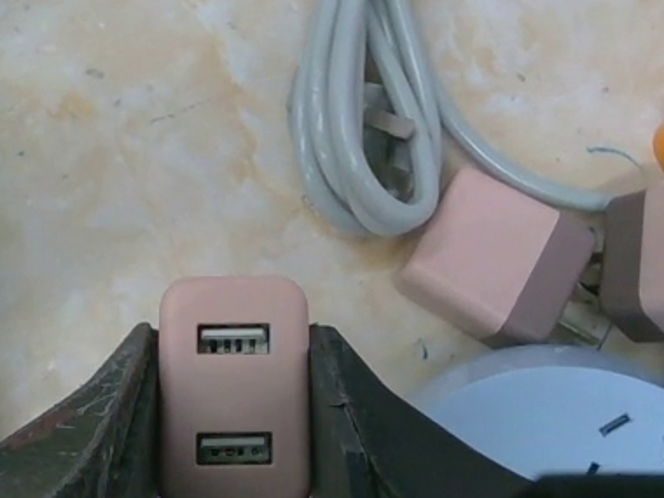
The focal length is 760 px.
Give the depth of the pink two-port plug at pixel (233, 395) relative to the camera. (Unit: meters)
0.123

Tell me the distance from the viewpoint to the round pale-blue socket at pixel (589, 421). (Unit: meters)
0.189

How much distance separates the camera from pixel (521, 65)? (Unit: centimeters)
26.2

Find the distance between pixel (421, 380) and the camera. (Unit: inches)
9.4

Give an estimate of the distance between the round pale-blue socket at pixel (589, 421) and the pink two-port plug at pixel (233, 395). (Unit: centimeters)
10.4

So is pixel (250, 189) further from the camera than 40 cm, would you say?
No

